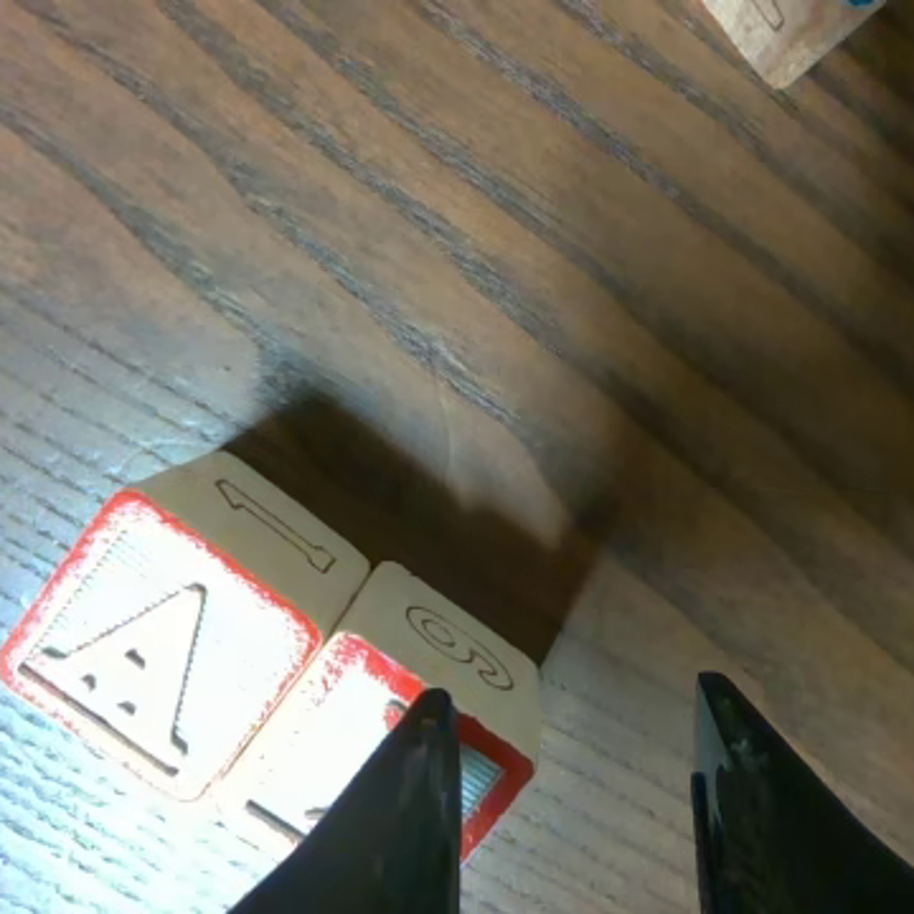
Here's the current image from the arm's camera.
Input: How far does the hand need to go straight ahead to be even with the red-faced block at pixel (404, 646)?
Output: I'd say 1.4 centimeters.
Input: Please check if the fingers are aligned to the red-faced block at pixel (404, 646) within 0.9 centimeters. Answer yes or no.
Output: no
